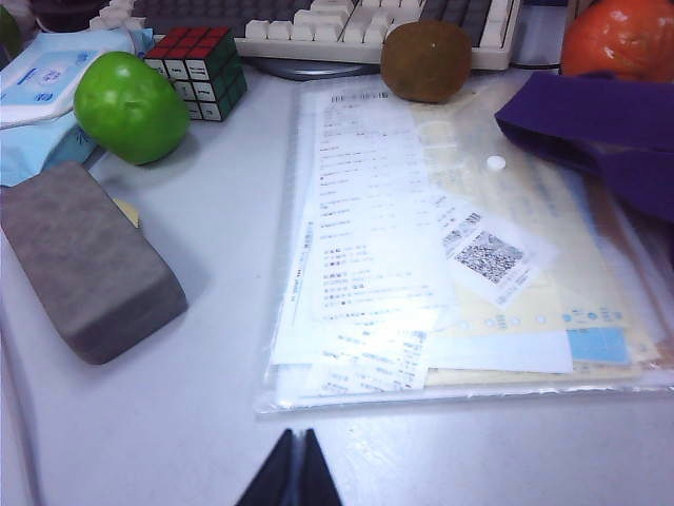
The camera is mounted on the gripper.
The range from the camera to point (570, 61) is 348 mm.
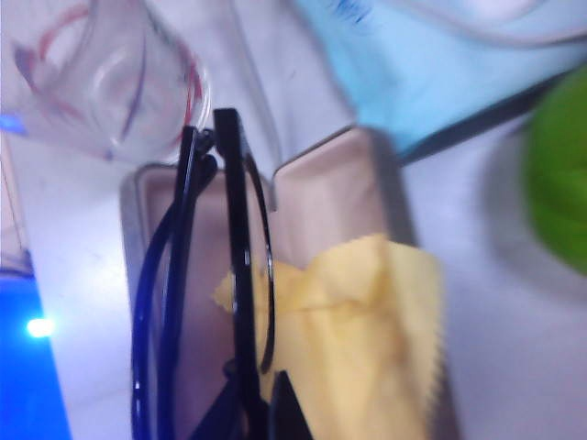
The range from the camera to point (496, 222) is 178 mm.
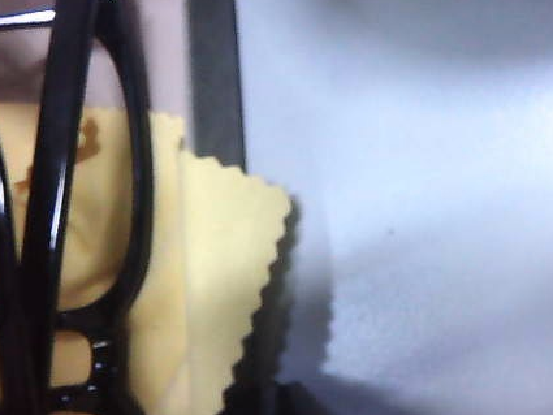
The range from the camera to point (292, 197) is 106 mm.
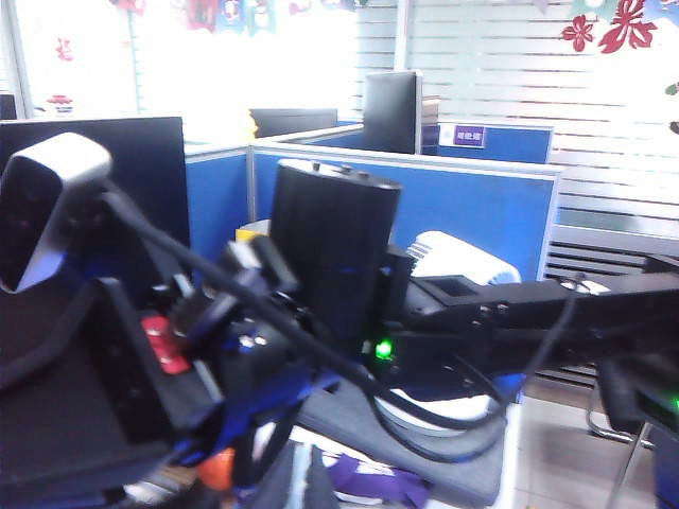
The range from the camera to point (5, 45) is 2631 mm.
